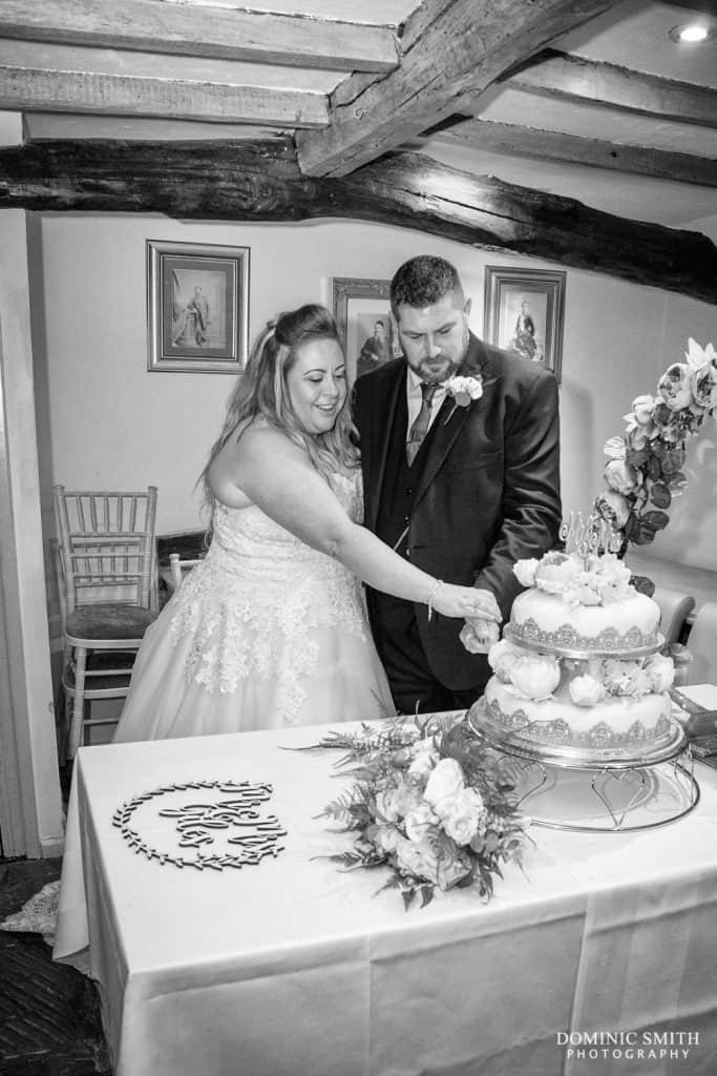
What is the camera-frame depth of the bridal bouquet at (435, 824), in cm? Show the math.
Edge pixels: (327, 815), (520, 816)
True span across the view ≈ 29.8 cm
Span in pixels = √((520 - 327)² + (816 - 815)²) = 193 px
Focal length ≈ 910 px
Depth = focal length · true span / span in pixels = 910 · 29.8 / 193 = 140.5 cm
